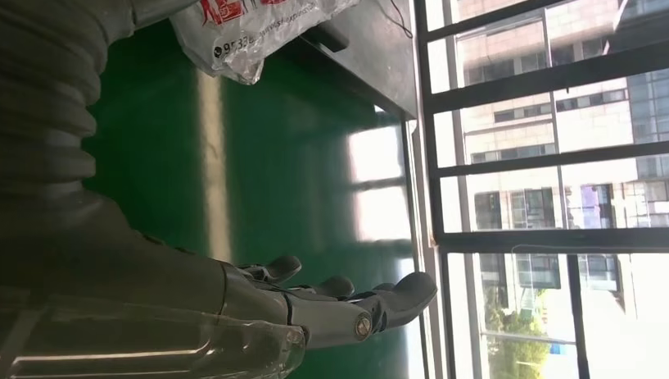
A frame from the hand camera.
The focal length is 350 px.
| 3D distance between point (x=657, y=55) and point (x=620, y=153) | 0.62 meters |
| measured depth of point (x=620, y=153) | 2.37 meters |
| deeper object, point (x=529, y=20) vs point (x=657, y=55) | Point (x=529, y=20) |
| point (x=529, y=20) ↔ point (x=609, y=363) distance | 2.66 meters |
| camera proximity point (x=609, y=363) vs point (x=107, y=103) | Point (x=107, y=103) |
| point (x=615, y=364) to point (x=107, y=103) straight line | 3.29 meters |
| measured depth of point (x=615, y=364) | 2.41 meters |
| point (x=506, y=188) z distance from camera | 2.80 meters |
